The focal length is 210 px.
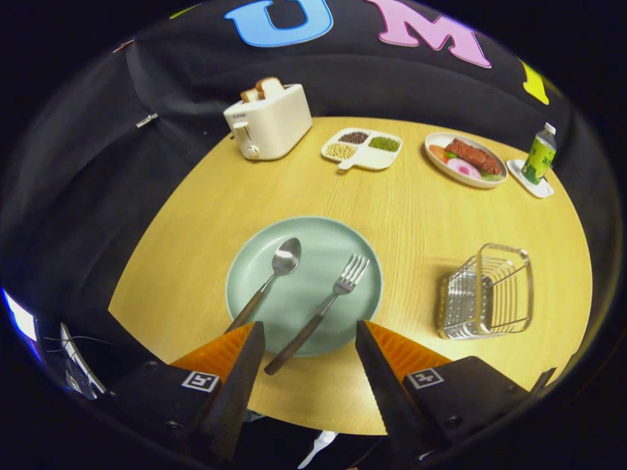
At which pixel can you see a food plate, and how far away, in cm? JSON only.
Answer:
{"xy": [466, 160], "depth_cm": 37.4}

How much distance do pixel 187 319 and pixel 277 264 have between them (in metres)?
0.180

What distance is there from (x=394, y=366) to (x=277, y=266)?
22.6 centimetres

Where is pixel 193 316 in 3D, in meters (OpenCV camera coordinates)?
(-0.183, 0.141, 0.267)

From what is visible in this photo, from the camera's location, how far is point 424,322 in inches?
8.82

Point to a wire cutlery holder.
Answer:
[488,294]

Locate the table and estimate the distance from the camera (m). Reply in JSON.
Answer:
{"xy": [202, 261], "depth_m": 0.335}

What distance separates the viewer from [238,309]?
0.814ft

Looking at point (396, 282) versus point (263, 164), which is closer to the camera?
point (396, 282)

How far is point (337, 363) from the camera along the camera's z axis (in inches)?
8.21

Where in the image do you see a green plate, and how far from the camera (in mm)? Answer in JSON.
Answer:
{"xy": [305, 294], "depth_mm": 270}

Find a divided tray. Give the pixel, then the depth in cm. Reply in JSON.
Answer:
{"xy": [363, 149], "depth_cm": 44.0}

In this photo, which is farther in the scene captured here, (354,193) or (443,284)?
(354,193)

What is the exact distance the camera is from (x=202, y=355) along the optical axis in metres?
0.086

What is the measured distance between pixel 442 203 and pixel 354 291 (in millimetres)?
245

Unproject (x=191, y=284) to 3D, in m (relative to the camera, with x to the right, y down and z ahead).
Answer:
(-0.202, 0.093, 0.306)

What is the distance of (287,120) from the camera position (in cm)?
42.9

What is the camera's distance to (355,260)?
11.10 inches

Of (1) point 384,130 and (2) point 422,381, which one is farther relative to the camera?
(1) point 384,130

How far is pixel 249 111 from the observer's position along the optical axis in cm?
36.2

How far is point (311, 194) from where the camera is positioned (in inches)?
15.21

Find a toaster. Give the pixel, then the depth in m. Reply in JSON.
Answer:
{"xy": [270, 121], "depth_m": 0.389}

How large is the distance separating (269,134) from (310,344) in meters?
0.454
